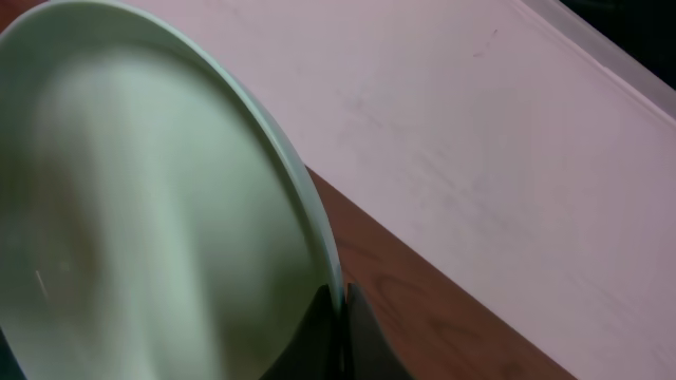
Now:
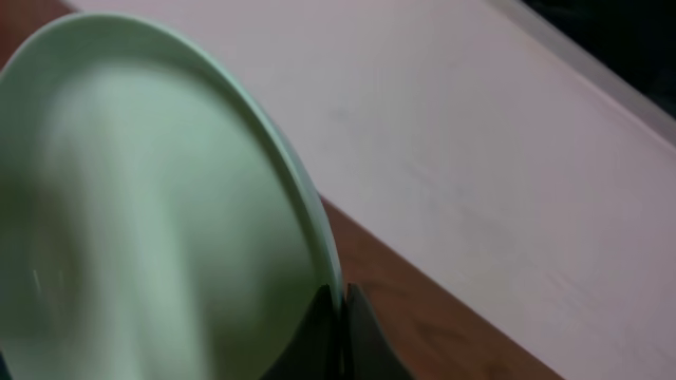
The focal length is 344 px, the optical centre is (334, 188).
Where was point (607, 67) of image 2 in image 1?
[637, 55]
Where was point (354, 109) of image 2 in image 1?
[369, 100]
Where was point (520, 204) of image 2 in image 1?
[539, 198]
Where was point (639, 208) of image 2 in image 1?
[667, 204]
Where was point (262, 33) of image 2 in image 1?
[277, 22]
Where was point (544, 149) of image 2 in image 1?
[566, 142]
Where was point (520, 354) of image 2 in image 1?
[535, 352]
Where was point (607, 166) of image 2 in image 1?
[634, 160]
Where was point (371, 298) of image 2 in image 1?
[384, 292]
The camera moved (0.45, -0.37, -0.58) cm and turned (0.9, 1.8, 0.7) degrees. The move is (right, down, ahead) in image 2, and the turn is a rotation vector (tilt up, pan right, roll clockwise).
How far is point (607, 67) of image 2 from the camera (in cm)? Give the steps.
Same point in image 1: (637, 55)
Lens distortion: small
Corrected for the turn = (637, 55) rotated by (-0.9, -1.8, -0.7) degrees = (615, 61)
Shift in x = 615 - 607 = 8 px, too small to triangulate
Depth ~ 41.1 cm
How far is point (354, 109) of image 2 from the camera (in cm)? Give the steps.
Same point in image 1: (369, 100)
Lens distortion: small
Corrected for the turn = (369, 100) rotated by (-0.9, -1.8, -0.7) degrees = (357, 106)
Shift in x = 357 - 354 = 3 px, too small to triangulate
Depth ~ 48.2 cm
